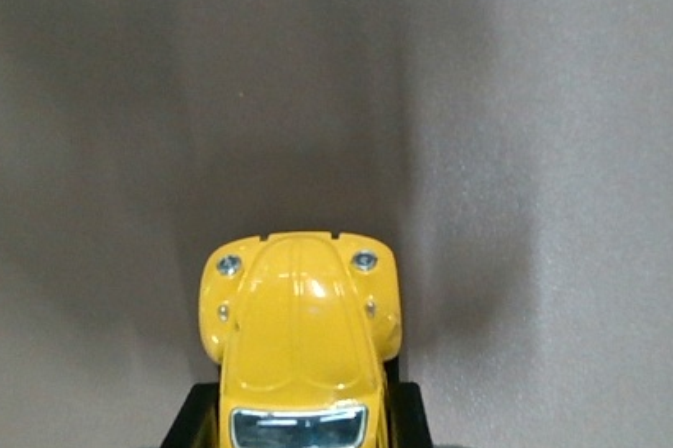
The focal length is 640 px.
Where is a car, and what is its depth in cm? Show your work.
Location: (299, 306)
Opposite edges: (219, 402), (384, 402)
Size in the image = 384 - 219 = 165 px
Actual size ≈ 3.4 cm
Distance = focal length × actual size / size in the image = 640 × 3.4 / 165 = 13.2 cm
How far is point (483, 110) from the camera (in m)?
0.151
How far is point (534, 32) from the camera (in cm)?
14.7
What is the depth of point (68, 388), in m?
0.169
